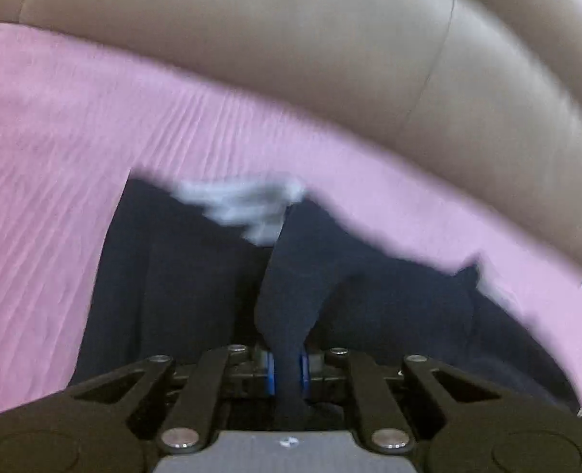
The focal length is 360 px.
how far away is the surface at (353,51) from the camera in this shot
A) 49.5 cm
B) 84.0 cm
=> A)
The beige headboard at (289,50): how much farther than the pink bedspread at (0,194)?
A) 30.5 cm
B) 61.3 cm
=> A)
Measure how far the pink bedspread at (0,194) and the beige headboard at (289,50) are from each other.
A) 25.3 cm
B) 44.2 cm
=> B)
How far away does the surface at (103,129) sit from the point where this was shot?
A) 29.5 cm
B) 17.7 cm
=> A)
please estimate depth for the surface at (76,270)
A) 17.8 cm
B) 25.4 cm
=> A)
Estimate depth: the surface at (361,379).
A) 12.8 cm
B) 5.4 cm
C) 8.3 cm
=> C)
